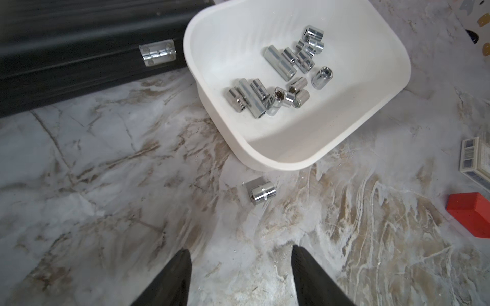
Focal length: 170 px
If the gripper and the chrome socket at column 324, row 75 were listed in the camera's left-to-right order, would the chrome socket come first? no
Could the gripper sweep through the whole right half of the photo and hit the chrome socket? yes
To approach the black case at column 70, row 52, should a gripper at the image's centre head right or left in the picture? left
